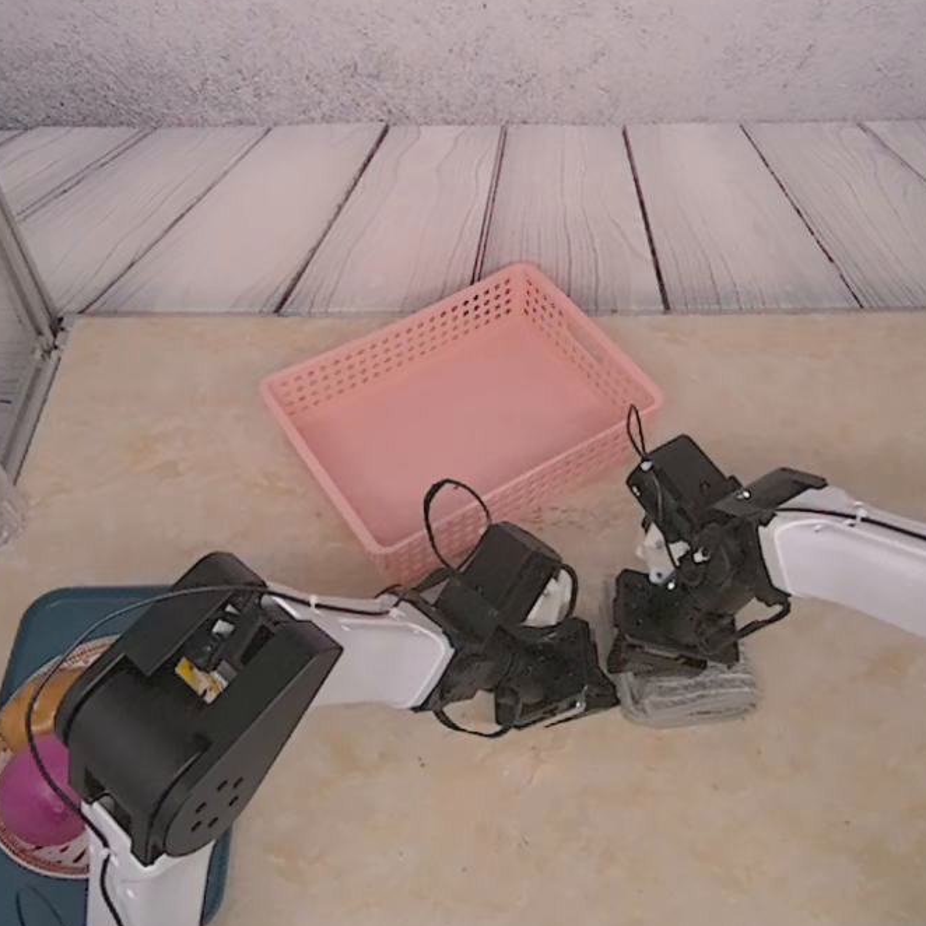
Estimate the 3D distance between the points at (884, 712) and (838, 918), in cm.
18.4
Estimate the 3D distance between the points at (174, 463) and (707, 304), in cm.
63.8
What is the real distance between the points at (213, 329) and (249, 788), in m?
0.78
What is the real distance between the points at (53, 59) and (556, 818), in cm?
84.0
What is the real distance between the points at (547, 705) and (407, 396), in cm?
40.8
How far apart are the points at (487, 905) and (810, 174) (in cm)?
78.3
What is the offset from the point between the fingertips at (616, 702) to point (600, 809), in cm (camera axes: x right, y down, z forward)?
-1.9, 7.2, -5.2
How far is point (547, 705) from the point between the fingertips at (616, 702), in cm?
10.2
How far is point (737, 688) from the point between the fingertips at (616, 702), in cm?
10.5
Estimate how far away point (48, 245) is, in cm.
119.4
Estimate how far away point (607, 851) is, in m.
0.85
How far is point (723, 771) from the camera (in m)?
0.89
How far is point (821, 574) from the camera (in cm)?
64.5
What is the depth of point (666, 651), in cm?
82.9
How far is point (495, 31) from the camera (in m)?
1.00
